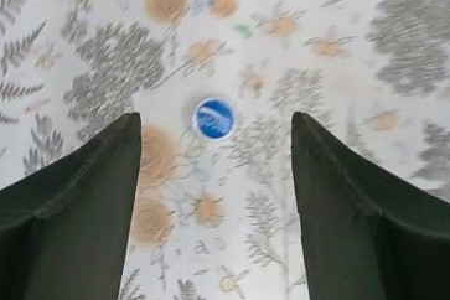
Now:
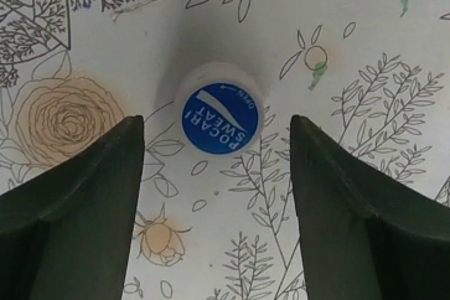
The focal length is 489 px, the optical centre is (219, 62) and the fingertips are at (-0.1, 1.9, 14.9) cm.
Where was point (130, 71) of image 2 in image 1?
[166, 116]
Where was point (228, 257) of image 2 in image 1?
[248, 210]
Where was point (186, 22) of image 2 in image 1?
[185, 83]
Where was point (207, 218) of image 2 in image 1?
[229, 187]
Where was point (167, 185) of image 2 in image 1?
[203, 174]
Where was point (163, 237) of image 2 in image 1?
[208, 208]
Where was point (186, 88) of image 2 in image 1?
[195, 112]
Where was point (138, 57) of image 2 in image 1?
[167, 108]
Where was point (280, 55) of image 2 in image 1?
[236, 85]
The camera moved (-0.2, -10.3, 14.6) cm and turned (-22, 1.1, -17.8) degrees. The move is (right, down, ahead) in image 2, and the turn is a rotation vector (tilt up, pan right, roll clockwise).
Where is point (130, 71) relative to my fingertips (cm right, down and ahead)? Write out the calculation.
Same point in image 1: (166, 116)
Lens distortion: small
Without the rotation = (166, 116) rotated by (22, -1.1, 17.8) degrees = (170, -94)
Disparity in y = -94 − 71 = -165 px
Pixels from centre = -94 − 62 = -156 px
Depth = (focal length × move down − pixels from centre × move ahead) / disparity = (489 × (-10.3) − (-156) × 14.6) / (-165) = (-5036.7 − (-2277.6)) / (-165) = -2759.1 / (-165) = 16.7 cm
Right of the camera = (x − centre x) × depth / focal length = (130 − 219) × 16.7 / 489 = -3.0 cm
Down from the camera = (y − centre y) × depth / focal length = (71 − 62) × 16.7 / 489 = 0.3 cm
Offset = (right, down, depth) − fingertips = (-3.0, 0.3, 16.7) − (-0.1, 1.9, 14.9) = (-2.9, -1.6, 1.8) cm
Would the fingertips close on that exact spot? no
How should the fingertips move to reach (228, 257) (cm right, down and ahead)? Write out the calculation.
Same point in image 1: (248, 210)
Lens distortion: small
Without the rotation = (248, 210) rotated by (22, -1.1, 17.8) degrees = (221, 21)
Disparity in y = 21 − 257 = -236 px
Pixels from centre = 21 − 62 = -41 px
Depth = (focal length × move down − pixels from centre × move ahead) / disparity = (489 × (-10.3) − (-41) × 14.6) / (-236) = (-5036.7 − (-598.6)) / (-236) = -4438.1 / (-236) = 18.8 cm
Right of the camera = (x − centre x) × depth / focal length = (228 − 219) × 18.8 / 489 = 0.3 cm
Down from the camera = (y − centre y) × depth / focal length = (257 − 62) × 18.8 / 489 = 7.5 cm
Offset = (right, down, depth) − fingertips = (0.3, 7.5, 18.8) − (-0.1, 1.9, 14.9) = (0.4, 5.6, 3.9) cm
Would the fingertips close on that exact spot? no
